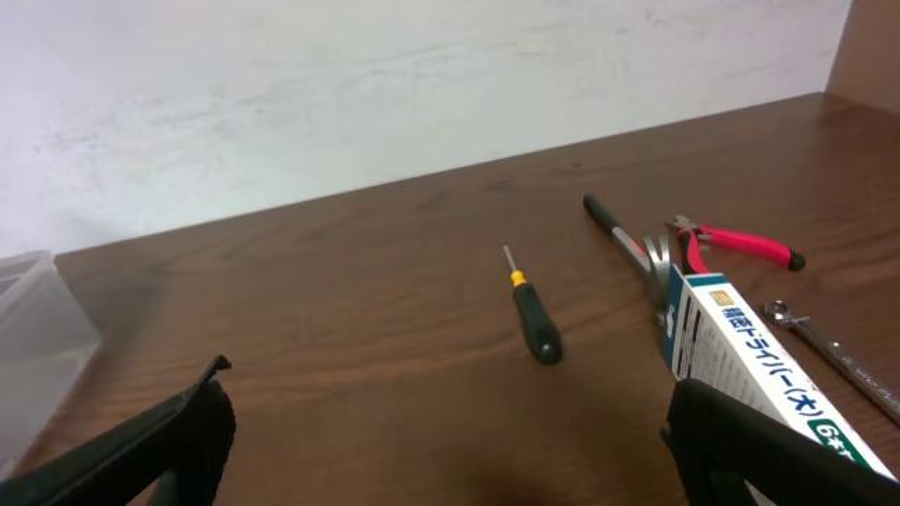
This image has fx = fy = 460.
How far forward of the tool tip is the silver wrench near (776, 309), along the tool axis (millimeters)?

192 millimeters or so.

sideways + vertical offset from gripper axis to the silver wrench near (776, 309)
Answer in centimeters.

You'd move 22.3 centimeters right and 9.2 centimeters down.

